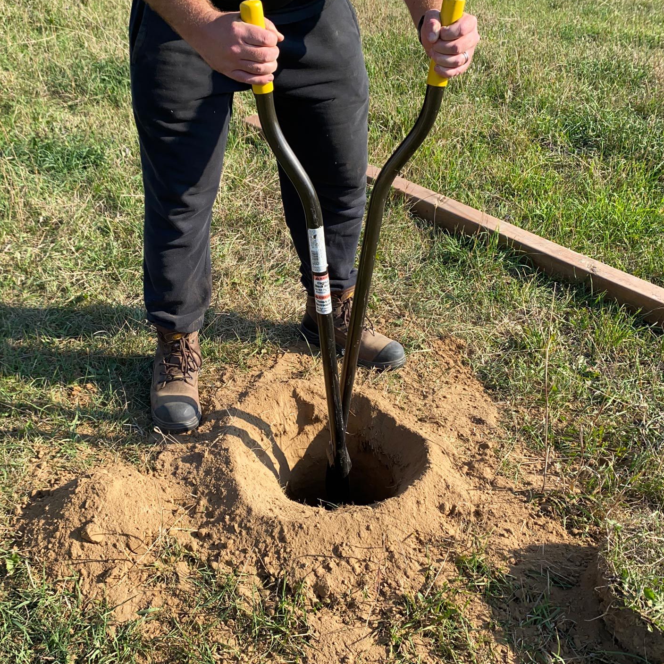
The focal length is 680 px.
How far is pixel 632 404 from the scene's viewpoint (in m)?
2.63

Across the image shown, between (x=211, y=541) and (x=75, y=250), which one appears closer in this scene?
(x=211, y=541)

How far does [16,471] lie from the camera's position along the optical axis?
2.39m

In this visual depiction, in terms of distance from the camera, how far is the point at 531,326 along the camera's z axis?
303cm

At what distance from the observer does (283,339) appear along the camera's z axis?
3.03 m

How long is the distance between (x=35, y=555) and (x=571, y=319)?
2359 millimetres

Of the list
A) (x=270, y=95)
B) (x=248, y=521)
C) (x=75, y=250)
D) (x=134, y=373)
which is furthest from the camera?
(x=75, y=250)

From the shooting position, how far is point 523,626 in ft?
6.33

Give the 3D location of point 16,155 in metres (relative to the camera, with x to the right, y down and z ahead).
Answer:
(-1.91, -1.07, 4.12)

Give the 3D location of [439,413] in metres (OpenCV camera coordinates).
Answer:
(0.42, 0.32, 2.63)

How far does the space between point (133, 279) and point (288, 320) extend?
0.82 meters

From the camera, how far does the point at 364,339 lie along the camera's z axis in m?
2.87

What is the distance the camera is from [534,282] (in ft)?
10.8

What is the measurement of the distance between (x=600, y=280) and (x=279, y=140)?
1996mm

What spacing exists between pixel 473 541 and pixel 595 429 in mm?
731

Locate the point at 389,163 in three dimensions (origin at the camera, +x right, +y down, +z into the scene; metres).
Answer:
(0.15, -0.45, 1.81)

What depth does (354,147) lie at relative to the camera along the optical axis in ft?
8.23

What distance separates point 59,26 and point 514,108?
3797mm

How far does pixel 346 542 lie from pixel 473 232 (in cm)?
204

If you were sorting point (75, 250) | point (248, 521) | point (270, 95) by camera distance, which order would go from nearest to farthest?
point (270, 95)
point (248, 521)
point (75, 250)

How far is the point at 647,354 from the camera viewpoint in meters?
2.91

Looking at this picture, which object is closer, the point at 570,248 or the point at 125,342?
the point at 125,342

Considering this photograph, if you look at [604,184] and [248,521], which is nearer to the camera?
[248,521]
